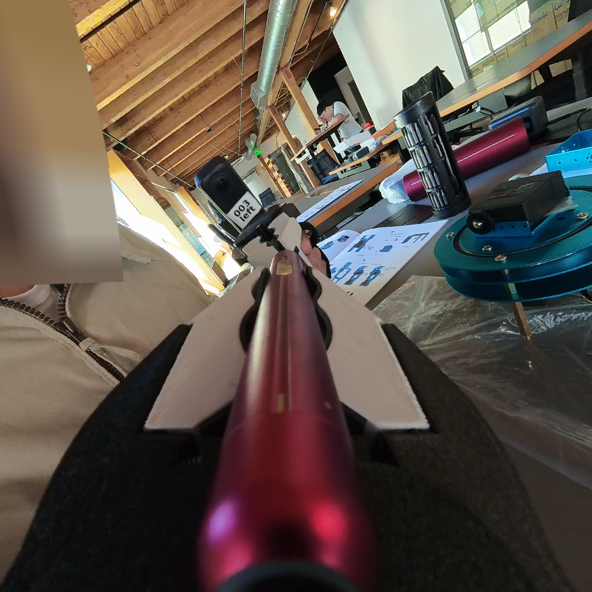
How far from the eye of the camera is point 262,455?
4.3 centimetres

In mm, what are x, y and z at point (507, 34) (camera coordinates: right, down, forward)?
(2752, -3398, 3643)

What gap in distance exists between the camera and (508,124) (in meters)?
0.479

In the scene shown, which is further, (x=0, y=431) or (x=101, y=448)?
(x=0, y=431)

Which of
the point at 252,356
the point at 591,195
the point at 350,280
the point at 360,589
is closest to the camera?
the point at 360,589

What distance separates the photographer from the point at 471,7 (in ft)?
12.453

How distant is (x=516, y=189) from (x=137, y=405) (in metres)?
0.261

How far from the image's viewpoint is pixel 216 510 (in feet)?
0.140

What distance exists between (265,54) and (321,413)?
6667 mm

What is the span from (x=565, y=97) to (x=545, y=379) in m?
2.296

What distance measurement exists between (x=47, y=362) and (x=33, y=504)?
0.113m

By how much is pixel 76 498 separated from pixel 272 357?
0.148 ft

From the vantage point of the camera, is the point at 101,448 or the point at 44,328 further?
the point at 44,328

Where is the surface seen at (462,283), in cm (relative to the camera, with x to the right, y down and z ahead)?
(13.4, -1.0, 22.4)

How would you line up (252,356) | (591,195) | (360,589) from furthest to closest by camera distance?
(591,195) → (252,356) → (360,589)

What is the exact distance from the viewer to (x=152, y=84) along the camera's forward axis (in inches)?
161.64

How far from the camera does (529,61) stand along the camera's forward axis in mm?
1199

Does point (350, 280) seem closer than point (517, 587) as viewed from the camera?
No

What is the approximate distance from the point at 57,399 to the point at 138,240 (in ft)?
0.705

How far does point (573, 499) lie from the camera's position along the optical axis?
0.135 m

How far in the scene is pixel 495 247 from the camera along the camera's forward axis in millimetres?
202

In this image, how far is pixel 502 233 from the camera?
204 millimetres

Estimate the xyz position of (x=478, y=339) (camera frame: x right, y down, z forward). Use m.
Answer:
(0.156, 0.038, 0.236)
